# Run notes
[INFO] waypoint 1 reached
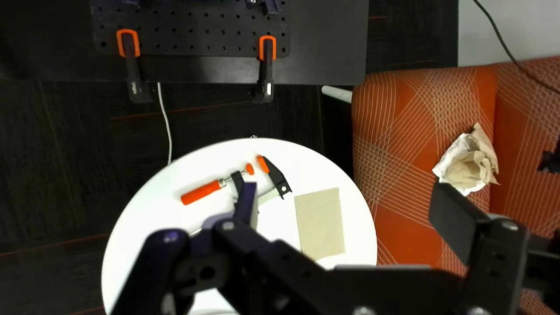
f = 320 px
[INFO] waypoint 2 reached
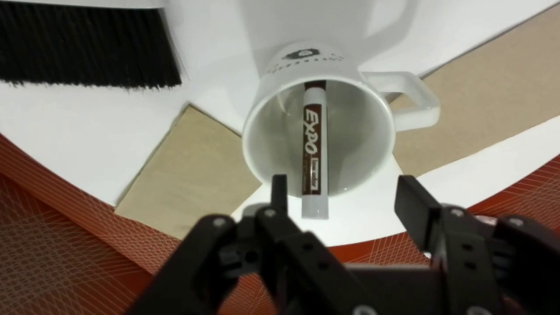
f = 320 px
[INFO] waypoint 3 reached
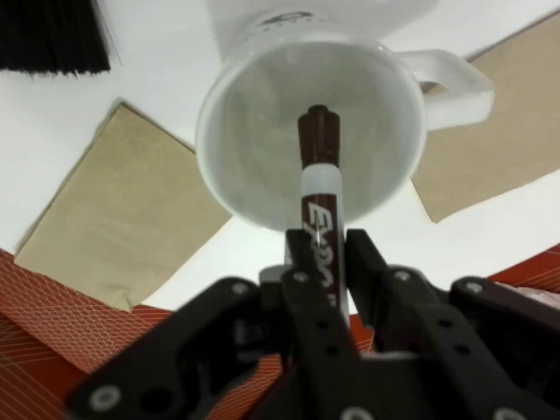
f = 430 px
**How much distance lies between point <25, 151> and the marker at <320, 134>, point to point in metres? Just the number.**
0.20

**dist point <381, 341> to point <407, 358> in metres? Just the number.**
0.03

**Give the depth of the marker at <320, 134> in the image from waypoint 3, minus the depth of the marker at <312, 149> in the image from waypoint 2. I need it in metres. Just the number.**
-0.03

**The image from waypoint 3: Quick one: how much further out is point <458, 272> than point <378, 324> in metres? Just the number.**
0.23

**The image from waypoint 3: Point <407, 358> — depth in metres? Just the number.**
0.10

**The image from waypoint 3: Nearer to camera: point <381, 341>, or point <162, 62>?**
point <381, 341>

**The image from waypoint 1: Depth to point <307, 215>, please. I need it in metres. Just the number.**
0.73

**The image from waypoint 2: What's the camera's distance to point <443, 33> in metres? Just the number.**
0.25

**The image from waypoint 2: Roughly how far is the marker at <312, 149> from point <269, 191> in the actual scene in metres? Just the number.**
0.14

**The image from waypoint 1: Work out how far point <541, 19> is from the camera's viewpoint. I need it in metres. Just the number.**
1.21

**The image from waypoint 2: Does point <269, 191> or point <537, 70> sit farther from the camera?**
point <269, 191>

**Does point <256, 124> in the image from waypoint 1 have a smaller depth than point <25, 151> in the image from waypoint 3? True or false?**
false

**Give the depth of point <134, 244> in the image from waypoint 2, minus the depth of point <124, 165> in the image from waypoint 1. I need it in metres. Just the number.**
-0.42

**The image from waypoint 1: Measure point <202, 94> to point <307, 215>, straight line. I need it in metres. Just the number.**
0.80

